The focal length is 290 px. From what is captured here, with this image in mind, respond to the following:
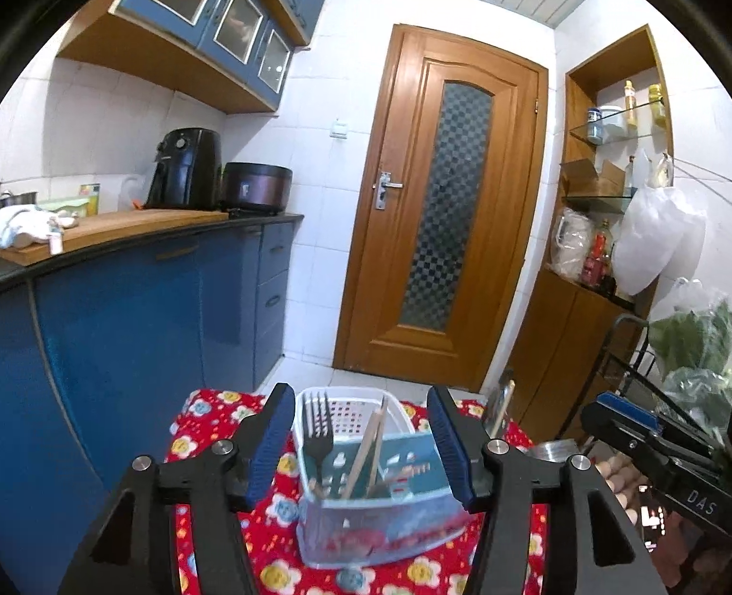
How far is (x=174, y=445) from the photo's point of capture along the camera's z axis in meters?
0.295

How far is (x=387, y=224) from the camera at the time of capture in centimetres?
135.7

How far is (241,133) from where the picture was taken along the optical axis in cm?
128.2

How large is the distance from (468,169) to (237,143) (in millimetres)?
1194

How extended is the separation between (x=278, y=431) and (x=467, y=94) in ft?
5.205

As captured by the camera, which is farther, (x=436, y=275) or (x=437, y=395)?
(x=436, y=275)

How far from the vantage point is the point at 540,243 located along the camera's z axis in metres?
1.268

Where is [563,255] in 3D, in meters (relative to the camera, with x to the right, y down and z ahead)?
(0.860, -0.193, 1.057)

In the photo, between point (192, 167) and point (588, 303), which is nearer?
point (192, 167)

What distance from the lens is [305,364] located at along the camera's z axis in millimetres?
1597

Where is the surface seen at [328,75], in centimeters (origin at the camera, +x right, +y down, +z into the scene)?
(-18.8, -114.2, 117.0)

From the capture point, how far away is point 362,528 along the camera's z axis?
16.9 centimetres

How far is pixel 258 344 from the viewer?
1206 mm

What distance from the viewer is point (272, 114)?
124.8 cm

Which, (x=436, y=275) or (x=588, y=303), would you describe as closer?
(x=588, y=303)

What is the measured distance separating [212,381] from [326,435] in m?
0.789

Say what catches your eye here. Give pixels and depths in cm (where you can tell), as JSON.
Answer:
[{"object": "clear plastic utensil caddy", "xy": [374, 468]}, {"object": "worktop", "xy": [516, 572]}, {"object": "black fork", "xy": [317, 427], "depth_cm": 20.4}]

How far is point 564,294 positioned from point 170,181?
1484mm
